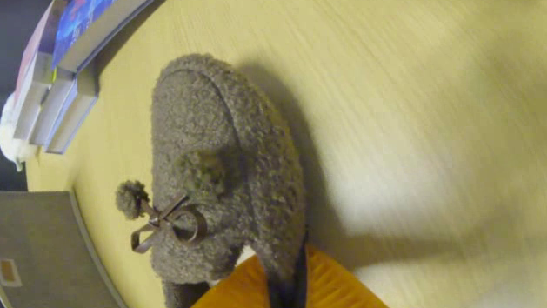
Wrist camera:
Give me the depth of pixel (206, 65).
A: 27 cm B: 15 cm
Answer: B: 15 cm
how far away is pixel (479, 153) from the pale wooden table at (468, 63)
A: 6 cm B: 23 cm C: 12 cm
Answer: A: 6 cm
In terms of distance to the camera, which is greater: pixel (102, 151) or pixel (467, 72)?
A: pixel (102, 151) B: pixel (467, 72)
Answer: A: pixel (102, 151)
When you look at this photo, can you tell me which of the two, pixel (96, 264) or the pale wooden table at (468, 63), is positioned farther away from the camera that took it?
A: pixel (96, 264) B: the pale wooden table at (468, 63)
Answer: A: pixel (96, 264)
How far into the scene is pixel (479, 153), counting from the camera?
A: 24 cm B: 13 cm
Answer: B: 13 cm
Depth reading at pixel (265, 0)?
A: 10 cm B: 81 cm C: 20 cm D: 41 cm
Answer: C: 20 cm
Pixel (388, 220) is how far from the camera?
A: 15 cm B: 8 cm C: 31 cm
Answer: A: 15 cm
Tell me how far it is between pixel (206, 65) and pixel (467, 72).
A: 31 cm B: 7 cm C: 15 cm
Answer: C: 15 cm
